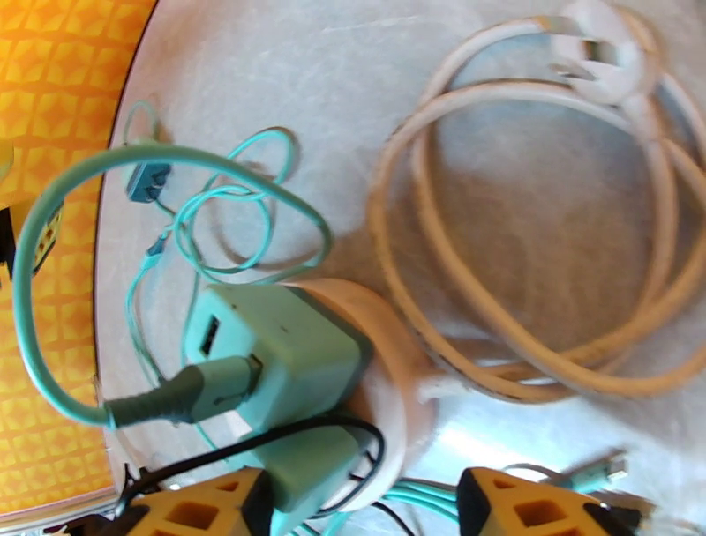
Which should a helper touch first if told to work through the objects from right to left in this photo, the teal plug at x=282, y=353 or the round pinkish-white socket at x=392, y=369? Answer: the round pinkish-white socket
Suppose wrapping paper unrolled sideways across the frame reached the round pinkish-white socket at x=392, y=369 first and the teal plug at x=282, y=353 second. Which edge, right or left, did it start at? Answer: right
